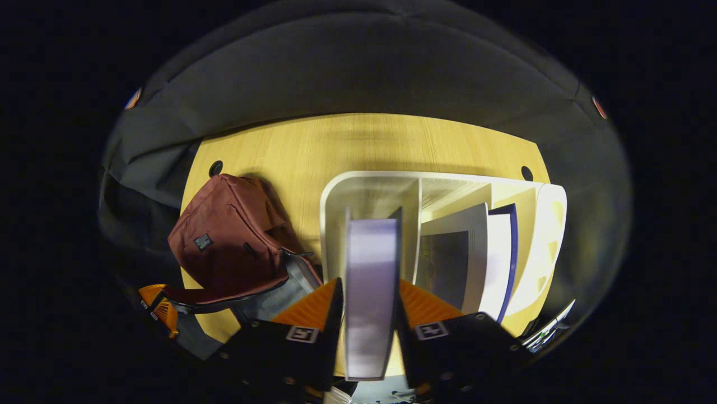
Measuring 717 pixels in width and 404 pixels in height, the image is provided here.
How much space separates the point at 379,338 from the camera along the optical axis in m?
0.092

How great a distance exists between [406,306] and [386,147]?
0.355 metres

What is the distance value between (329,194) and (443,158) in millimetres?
309

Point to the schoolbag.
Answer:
(229,241)

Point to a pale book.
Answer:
(372, 252)

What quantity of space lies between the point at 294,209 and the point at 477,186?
33.9 centimetres

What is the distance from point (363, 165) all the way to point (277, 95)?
0.788 ft

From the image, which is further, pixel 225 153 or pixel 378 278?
pixel 225 153

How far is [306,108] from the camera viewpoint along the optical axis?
1.014 ft

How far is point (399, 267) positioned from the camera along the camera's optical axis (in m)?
0.112

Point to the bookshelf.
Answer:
(336, 213)

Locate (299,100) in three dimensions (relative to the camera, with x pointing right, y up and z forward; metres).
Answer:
(-0.115, 0.230, 0.275)

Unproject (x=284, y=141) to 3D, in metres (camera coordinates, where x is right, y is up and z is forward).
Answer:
(-0.194, 0.191, 0.409)

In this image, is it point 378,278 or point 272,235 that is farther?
point 272,235

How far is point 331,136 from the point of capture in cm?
39.9

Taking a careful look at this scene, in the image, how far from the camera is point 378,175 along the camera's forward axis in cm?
15.3

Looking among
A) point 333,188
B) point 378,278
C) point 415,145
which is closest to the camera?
point 378,278

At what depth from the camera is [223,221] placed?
0.942 ft

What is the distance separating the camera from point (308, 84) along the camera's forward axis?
22.8 cm

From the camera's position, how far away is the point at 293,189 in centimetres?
38.3
